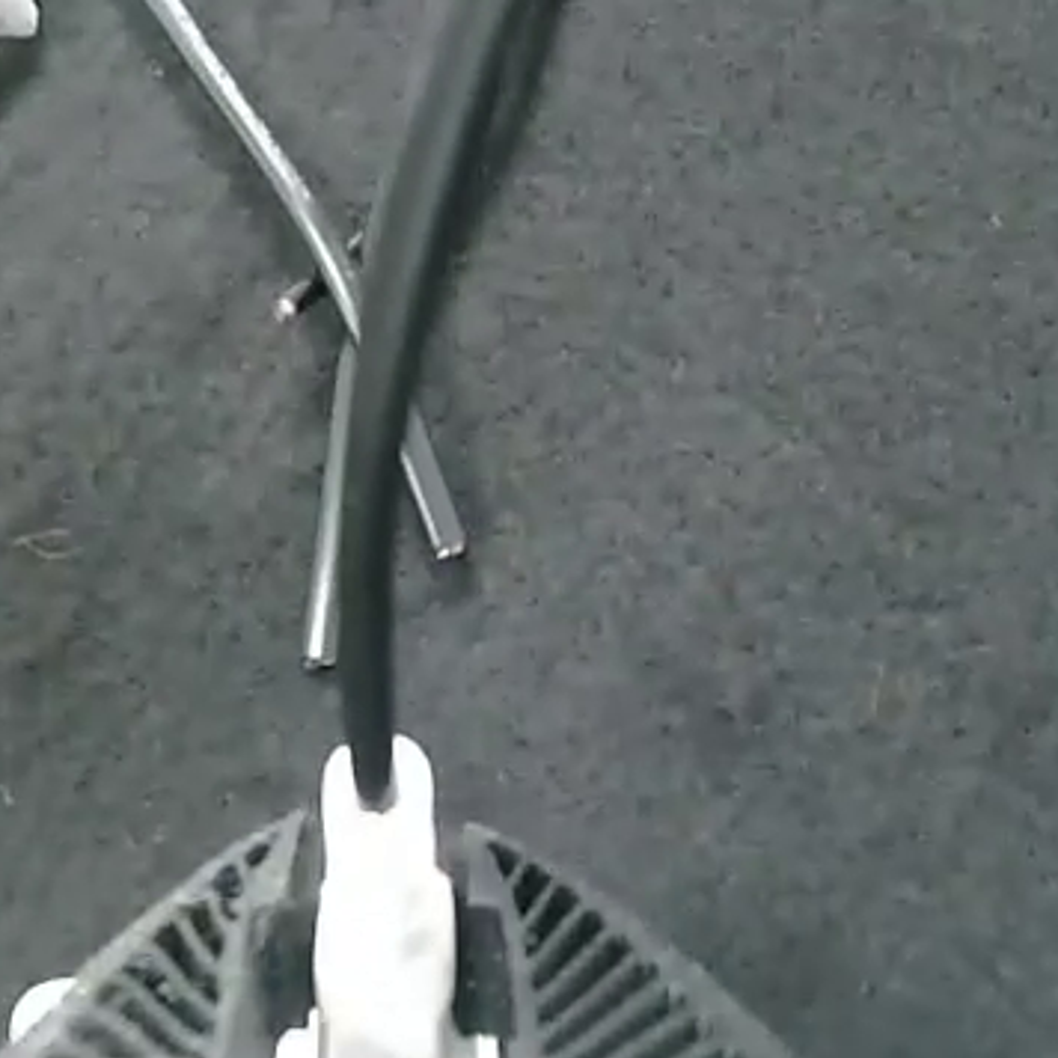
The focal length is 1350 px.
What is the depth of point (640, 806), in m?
0.16
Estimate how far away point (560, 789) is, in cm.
15.9
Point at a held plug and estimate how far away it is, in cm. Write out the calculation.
Pixel: (375, 964)
Endpoints: (315, 958), (457, 946)
Span in the image = √((457 − 315)² + (958 − 946)²) = 143 px
Actual span ≈ 1.3 cm
Distance = focal length × actual span / span in the image = 1350 × 1.3 / 143 = 12.3 cm
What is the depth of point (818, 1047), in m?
0.15
